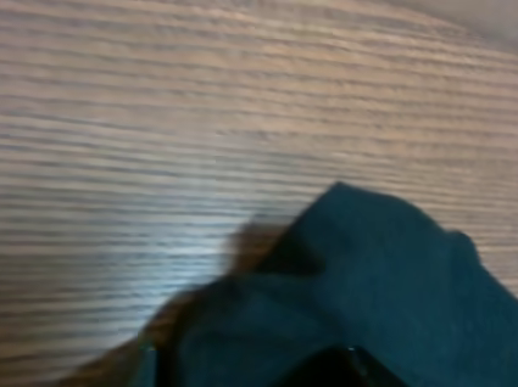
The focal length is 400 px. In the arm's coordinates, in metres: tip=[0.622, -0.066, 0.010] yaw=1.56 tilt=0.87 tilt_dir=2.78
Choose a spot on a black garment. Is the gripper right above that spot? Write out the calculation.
Black garment: at (369, 280)
Where the gripper would land: (240, 359)
Offset right in the picture ≈ 0.041 m
Offset up in the picture ≈ 0.023 m
Picture right, in the arm's axes = (cos(yaw), sin(yaw)) = (cos(1.56), sin(1.56)) = (0.011, 1.000)
Picture up, in the arm's axes = (-sin(yaw), cos(yaw)) = (-1.000, 0.011)
Move = offset right × picture right + offset up × picture up = 0.041 × (0.011, 1.000) + 0.023 × (-1.000, 0.011) = (-0.023, 0.041) m
Target = tip + move = (0.622, -0.066) + (-0.023, 0.041) = (0.599, -0.025) m
Distance to move = √((-0.023)² + 0.041²) = 0.047 m
Lined up (within 0.02 m)? 0.047 ≥ 0.02, so no
